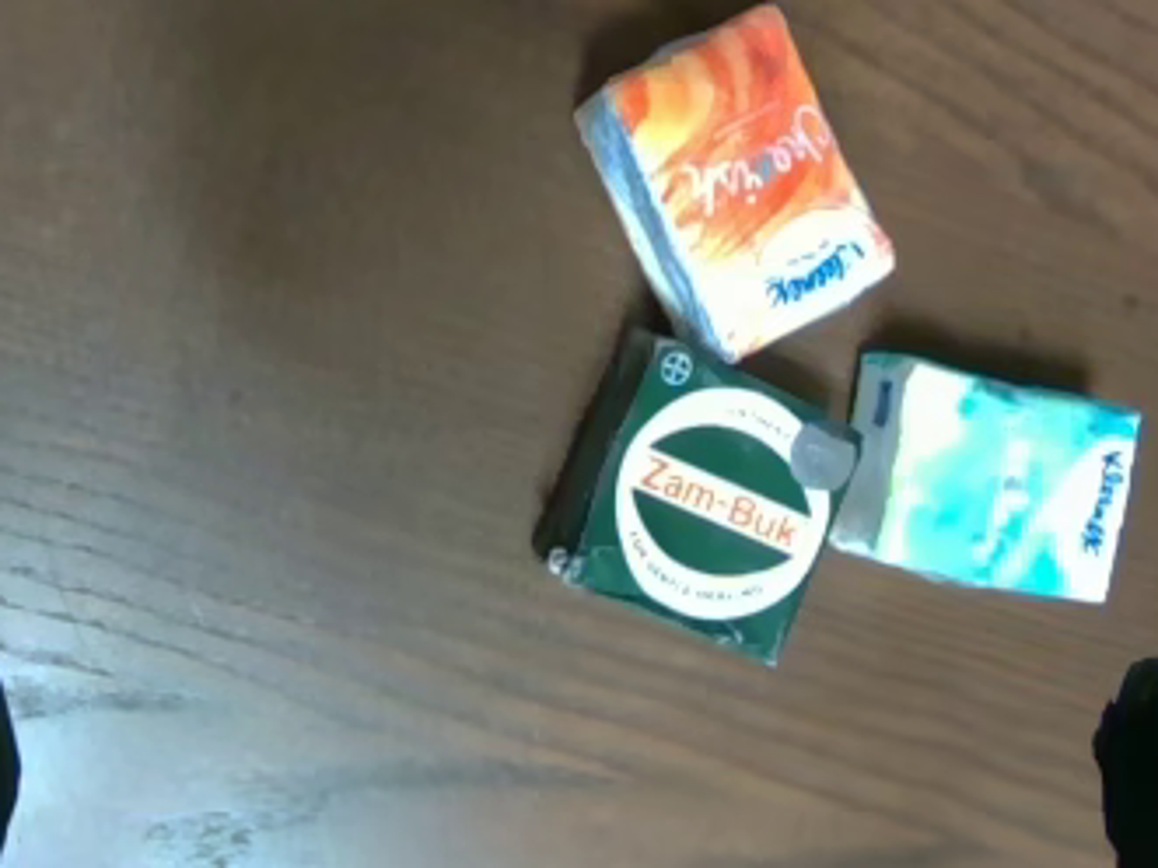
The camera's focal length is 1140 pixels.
width (the pale blue tissue pack at pixel x=984, y=498):
5.2cm
the dark green box at pixel x=704, y=477 width estimate:
6.6cm
